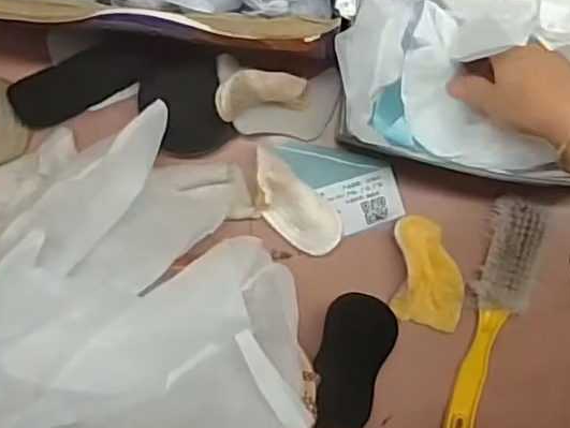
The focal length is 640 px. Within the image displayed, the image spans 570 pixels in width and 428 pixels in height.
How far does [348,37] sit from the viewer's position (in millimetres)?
476

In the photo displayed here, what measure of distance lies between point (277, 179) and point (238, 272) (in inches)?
4.38

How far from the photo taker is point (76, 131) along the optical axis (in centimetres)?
59.5

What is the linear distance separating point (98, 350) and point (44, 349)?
0.044m

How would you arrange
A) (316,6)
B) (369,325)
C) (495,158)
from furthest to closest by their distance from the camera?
(369,325), (495,158), (316,6)

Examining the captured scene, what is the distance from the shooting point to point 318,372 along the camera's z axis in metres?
0.580

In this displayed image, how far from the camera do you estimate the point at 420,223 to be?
23.36 inches

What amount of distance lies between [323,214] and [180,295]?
162mm

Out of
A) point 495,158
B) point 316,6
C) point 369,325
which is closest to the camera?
point 316,6

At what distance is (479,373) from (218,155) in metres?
0.314

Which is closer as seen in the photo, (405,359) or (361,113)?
(361,113)

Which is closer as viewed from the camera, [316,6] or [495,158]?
[316,6]

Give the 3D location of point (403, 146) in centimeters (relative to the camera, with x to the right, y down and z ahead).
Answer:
(9.4, -5.4, 50.4)

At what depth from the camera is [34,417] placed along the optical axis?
0.384 m

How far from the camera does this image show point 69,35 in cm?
60.5

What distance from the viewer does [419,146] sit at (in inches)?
19.87

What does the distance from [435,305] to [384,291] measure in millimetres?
48

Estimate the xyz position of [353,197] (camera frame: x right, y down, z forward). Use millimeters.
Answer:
(64, -15, 586)

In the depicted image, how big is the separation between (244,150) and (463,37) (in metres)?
0.219

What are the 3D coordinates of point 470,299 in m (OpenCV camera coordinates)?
(0.173, 0.079, 0.592)

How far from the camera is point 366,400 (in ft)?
1.866

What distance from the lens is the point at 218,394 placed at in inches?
17.78
